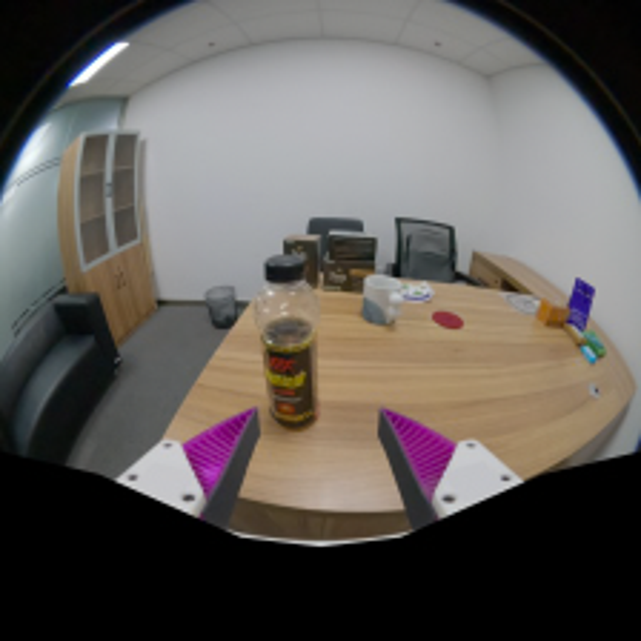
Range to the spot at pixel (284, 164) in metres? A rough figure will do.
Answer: 1.6 meters
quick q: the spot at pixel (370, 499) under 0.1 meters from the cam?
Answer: no
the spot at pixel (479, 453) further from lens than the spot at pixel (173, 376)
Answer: no
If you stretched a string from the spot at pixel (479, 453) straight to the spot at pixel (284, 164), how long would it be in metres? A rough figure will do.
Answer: 2.0 meters
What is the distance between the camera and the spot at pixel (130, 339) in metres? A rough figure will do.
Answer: 1.7 meters
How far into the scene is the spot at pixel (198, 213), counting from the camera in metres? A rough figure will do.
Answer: 1.8 meters
